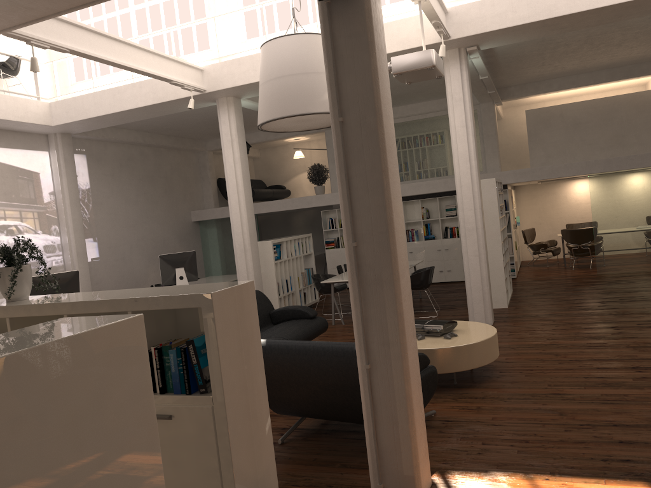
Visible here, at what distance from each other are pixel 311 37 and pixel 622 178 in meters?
10.5

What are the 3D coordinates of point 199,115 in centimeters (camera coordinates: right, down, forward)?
(-335, -340, 1496)

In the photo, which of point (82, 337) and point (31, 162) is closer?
point (82, 337)

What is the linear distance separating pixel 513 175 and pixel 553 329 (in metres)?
6.57

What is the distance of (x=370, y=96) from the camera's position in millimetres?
4178

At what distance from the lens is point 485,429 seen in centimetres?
566

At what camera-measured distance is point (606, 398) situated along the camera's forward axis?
20.1 ft

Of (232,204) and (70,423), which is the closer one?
(70,423)

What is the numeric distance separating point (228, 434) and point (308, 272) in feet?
35.7

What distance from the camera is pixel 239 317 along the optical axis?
370 centimetres

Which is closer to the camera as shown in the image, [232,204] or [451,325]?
[451,325]

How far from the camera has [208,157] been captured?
19.4 m

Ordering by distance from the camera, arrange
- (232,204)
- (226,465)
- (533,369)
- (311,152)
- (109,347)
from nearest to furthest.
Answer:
(109,347)
(226,465)
(533,369)
(232,204)
(311,152)

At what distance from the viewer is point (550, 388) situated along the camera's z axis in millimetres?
6619

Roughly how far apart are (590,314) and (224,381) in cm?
867

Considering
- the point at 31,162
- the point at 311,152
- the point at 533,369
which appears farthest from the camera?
the point at 311,152

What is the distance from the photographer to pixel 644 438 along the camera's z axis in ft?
16.6

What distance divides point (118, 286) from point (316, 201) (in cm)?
615

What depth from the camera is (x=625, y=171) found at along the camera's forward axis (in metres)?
14.4

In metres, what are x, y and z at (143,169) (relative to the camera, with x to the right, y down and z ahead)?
(-5.41, -2.20, 16.73)

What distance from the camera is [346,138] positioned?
4.27 m

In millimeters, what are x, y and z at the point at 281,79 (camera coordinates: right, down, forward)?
(-582, -2174, 7429)

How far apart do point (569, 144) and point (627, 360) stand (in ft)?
32.6
